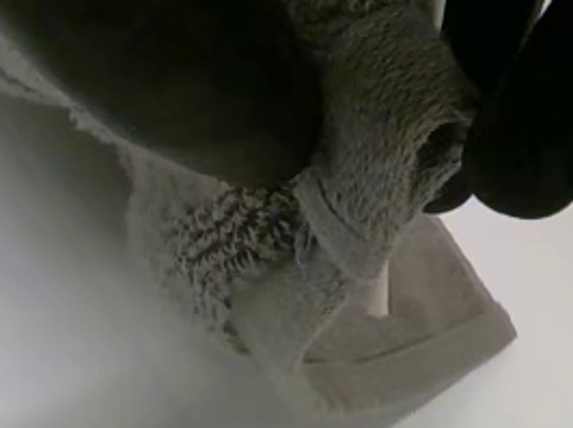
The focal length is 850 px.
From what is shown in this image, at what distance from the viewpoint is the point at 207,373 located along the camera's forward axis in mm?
316

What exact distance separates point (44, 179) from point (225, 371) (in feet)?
0.32

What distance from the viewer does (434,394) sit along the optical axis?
362 mm

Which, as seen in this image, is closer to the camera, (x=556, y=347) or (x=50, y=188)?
(x=50, y=188)

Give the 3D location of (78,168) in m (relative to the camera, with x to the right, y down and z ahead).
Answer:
(-0.077, -0.016, 0.337)

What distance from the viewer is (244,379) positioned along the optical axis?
0.32 metres

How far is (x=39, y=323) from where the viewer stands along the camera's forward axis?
0.970ft

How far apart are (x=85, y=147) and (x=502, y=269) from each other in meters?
0.22

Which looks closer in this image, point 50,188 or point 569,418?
point 50,188

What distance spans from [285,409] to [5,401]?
10.1 centimetres

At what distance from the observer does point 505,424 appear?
14.74 inches

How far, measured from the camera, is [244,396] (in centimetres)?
31.7

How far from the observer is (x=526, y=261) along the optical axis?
1.473 feet

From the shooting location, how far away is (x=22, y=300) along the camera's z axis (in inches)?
11.72

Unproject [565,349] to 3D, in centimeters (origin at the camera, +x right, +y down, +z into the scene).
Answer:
(14.6, 7.1, 42.6)

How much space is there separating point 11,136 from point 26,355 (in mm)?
88

